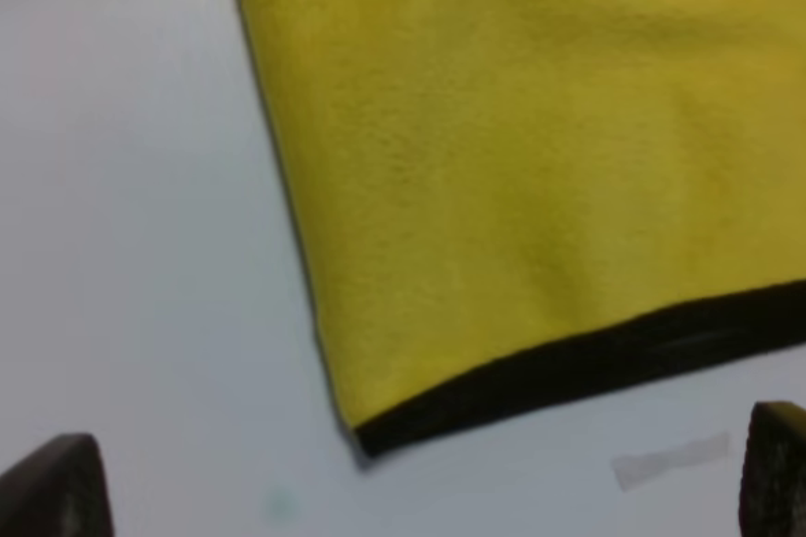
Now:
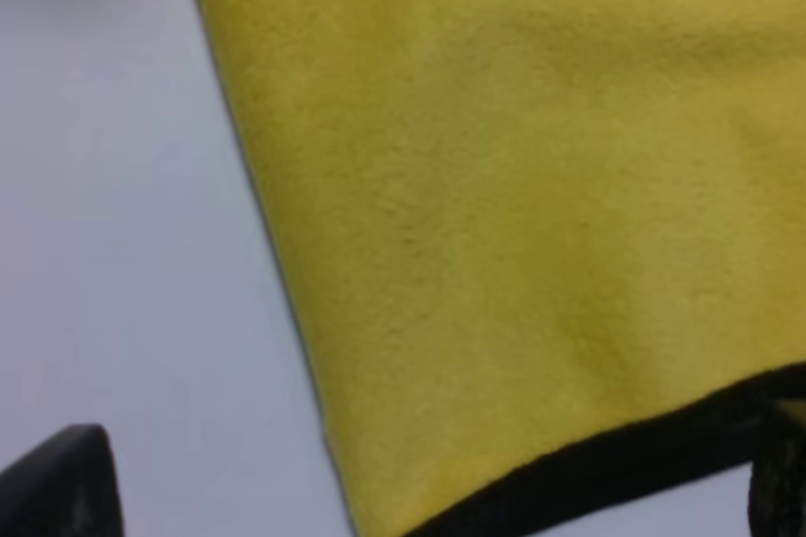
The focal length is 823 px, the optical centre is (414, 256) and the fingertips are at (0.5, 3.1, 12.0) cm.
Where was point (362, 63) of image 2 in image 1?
[368, 13]
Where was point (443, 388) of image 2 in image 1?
[420, 296]
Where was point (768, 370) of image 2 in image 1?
[684, 301]
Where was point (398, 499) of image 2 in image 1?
[377, 383]
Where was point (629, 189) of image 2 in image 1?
[584, 142]
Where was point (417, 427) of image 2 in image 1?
[396, 326]
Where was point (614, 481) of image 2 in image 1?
[556, 386]
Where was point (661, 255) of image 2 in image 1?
[606, 199]
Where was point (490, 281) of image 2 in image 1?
[464, 210]
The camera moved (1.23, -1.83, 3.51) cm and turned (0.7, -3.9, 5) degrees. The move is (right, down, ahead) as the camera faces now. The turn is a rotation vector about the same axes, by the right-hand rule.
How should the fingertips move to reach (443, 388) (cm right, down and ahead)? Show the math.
In image 1: (420, 296)
Lens distortion: small
Without the rotation = (420, 296) rotated by (-0.7, 3.9, -5) degrees = (480, 303)
Disparity in y = 303 - 388 = -85 px
Pixels from centre = 303 - 256 = 47 px
Depth = (focal length * move down - pixels from centre * move ahead) / disparity = (823 * (-1.83) - 47 * 3.51) / (-85) = (-1506.09 - 164.97) / (-85) = -1671.06 / (-85) = 19.7 cm
Right of the camera = (x - centre x) * depth / focal length = (443 - 414) * 19.7 / 823 = 0.7 cm
Down from the camera = (y - centre y) * depth / focal length = (388 - 256) * 19.7 / 823 = 3.2 cm
From the fingertips = (right, down, depth) - fingertips = (0.7, 3.2, 19.7) - (0.5, 3.1, 12.0) = (0.2, 0.1, 7.7) cm
Is that point where the fingertips would close? no
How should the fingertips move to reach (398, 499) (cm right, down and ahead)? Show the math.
In image 1: (377, 383)
Lens distortion: small
Without the rotation = (377, 383) rotated by (-0.7, 3.9, -5) degrees = (445, 394)
Disparity in y = 394 - 499 = -105 px
Pixels from centre = 394 - 256 = 138 px
Depth = (focal length * move down - pixels from centre * move ahead) / disparity = (823 * (-1.83) - 138 * 3.51) / (-105) = (-1506.09 - 484.38) / (-105) = -1990.47 / (-105) = 19.0 cm
Right of the camera = (x - centre x) * depth / focal length = (398 - 414) * 19.0 / 823 = -0.4 cm
Down from the camera = (y - centre y) * depth / focal length = (499 - 256) * 19.0 / 823 = 5.6 cm
From the fingertips = (right, down, depth) - fingertips = (-0.4, 5.6, 19.0) - (0.5, 3.1, 12.0) = (-0.9, 2.5, 7.0) cm
Is that point where the fingertips would close? no
